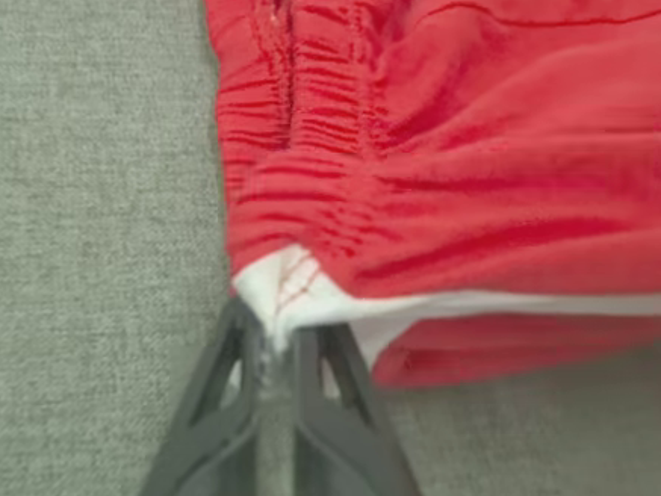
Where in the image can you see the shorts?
(660,65)

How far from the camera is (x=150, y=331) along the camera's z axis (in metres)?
0.13

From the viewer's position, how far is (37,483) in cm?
11.3

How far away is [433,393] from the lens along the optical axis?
13.9cm

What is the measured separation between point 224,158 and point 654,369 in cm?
10.0

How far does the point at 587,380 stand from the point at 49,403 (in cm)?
10.4

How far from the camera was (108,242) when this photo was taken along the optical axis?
14.4 centimetres

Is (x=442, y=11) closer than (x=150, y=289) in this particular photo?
No

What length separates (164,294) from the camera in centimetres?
13.9

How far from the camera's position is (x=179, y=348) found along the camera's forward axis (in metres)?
0.13

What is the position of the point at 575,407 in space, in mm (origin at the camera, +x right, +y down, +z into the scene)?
(48, 31, 145)

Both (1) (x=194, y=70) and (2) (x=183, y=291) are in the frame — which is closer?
(2) (x=183, y=291)

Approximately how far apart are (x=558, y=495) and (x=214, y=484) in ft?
0.27

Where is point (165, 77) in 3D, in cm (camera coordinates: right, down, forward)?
(-3.9, -4.1, 17.5)

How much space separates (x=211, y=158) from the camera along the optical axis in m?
0.16

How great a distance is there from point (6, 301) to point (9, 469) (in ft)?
0.11

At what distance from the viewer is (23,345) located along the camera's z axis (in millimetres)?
127
